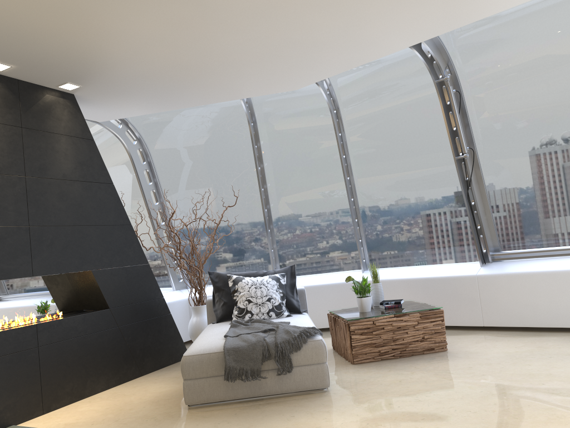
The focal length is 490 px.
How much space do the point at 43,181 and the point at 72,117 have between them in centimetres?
76

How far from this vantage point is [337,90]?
247 inches

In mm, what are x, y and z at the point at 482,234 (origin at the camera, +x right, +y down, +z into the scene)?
(2338, 240, 5833)

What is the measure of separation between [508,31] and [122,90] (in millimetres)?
3903

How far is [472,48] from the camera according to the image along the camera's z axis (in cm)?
522

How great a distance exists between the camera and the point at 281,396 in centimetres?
387

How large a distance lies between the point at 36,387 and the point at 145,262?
1681 millimetres

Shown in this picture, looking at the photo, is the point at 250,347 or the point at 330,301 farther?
the point at 330,301

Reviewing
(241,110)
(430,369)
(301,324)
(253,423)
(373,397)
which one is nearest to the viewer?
(253,423)

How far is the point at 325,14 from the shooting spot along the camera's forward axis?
3.79 m

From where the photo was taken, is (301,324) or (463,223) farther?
(463,223)

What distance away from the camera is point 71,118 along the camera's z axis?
4805 mm

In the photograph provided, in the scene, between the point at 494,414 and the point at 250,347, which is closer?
the point at 494,414

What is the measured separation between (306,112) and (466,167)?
7.08 feet

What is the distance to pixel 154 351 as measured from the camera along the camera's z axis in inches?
212

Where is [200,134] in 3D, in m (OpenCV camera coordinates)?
(-1.16, -1.10, 6.82)

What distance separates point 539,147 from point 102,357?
16.2 feet

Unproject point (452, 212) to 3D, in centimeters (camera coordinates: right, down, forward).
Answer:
(205, -2, 604)

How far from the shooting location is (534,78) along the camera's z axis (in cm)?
509

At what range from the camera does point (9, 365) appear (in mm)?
3952

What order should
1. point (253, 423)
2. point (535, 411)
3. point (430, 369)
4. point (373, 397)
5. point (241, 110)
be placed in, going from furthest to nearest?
point (241, 110) → point (430, 369) → point (373, 397) → point (253, 423) → point (535, 411)

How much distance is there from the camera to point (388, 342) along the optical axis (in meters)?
4.69

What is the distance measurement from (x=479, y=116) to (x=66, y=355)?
16.0 feet
